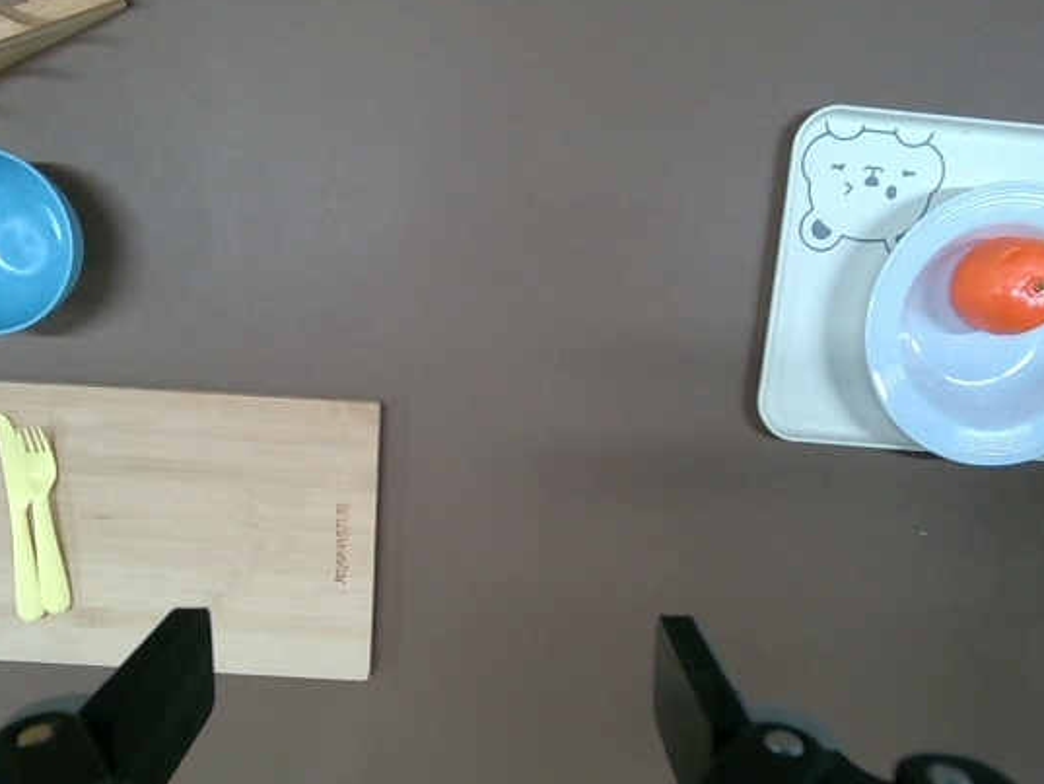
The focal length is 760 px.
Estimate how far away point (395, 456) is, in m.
0.618
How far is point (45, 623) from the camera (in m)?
0.626
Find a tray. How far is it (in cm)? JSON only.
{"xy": [871, 168], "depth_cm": 59.0}
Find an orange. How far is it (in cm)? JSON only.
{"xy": [1013, 281], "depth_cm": 54.1}
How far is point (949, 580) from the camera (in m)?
0.637
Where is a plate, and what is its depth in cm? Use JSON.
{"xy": [978, 397], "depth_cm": 61.4}
